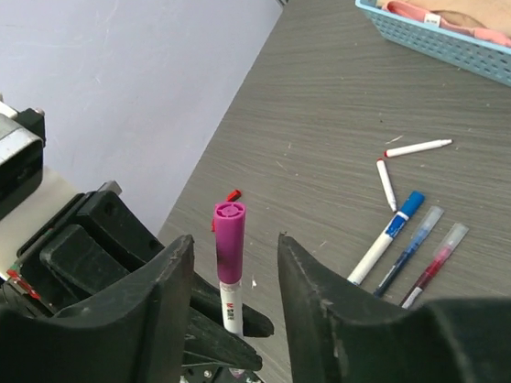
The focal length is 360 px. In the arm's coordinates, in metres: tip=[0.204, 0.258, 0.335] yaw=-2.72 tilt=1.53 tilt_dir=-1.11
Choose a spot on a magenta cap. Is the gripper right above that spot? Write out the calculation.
Magenta cap: pixel (229, 215)
Where the gripper would land: (232, 240)
Gap right in the image: about 0.013 m
Gap up in the image: about -0.002 m
Image right, in the arm's axes = (cos(yaw), sin(yaw)) = (cos(-2.72), sin(-2.72)) = (-0.912, -0.409)
Image up, in the arm's axes = (-sin(yaw), cos(yaw)) = (0.409, -0.912)
Move = gap right * image right + gap up * image up = 0.013 * (-0.912, -0.409) + (-0.002) * (0.409, -0.912) = (-0.013, -0.003) m
Goal = tip + move = (0.204, 0.258) + (-0.013, -0.003) = (0.191, 0.255) m
Distance to move = sqrt((-0.013)^2 + (-0.003)^2) = 0.013 m
Lined up (within 0.02 m)? 0.013 < 0.02, so yes
